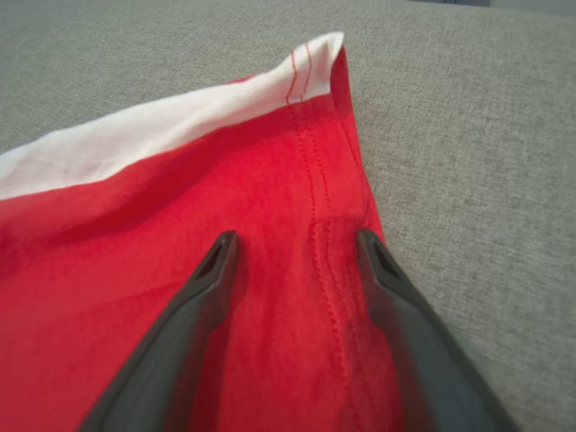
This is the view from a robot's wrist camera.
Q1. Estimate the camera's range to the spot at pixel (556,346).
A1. about 7.5 cm

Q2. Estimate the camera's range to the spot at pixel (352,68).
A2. about 12.6 cm

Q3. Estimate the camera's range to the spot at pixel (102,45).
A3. about 17.2 cm

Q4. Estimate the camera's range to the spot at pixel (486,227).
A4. about 9.0 cm

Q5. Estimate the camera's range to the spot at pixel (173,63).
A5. about 14.6 cm

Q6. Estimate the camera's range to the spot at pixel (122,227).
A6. about 11.1 cm

